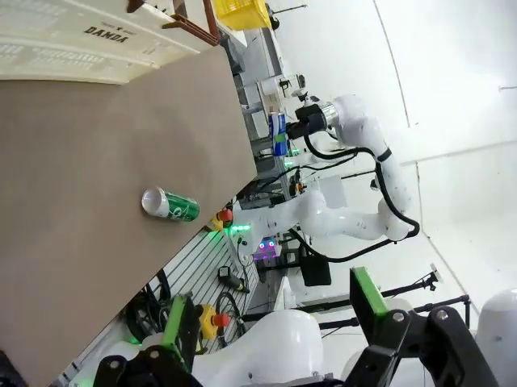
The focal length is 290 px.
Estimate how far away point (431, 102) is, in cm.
398.5
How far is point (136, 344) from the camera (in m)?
0.518
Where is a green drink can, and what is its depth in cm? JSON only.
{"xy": [162, 203], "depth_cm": 48.8}
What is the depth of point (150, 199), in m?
0.504
